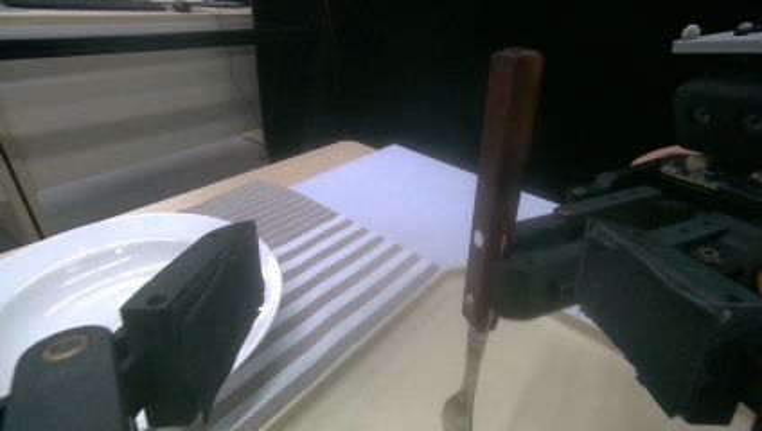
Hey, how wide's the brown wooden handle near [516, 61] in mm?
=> Something like 14 mm.
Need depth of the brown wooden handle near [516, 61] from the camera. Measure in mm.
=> Estimated at 106 mm.
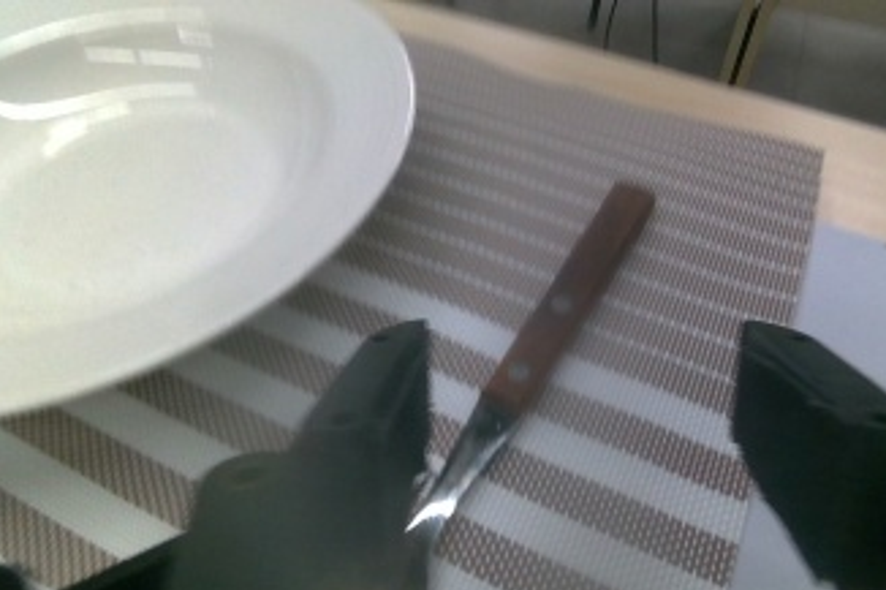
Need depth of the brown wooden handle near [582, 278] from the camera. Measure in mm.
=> Estimated at 181 mm.
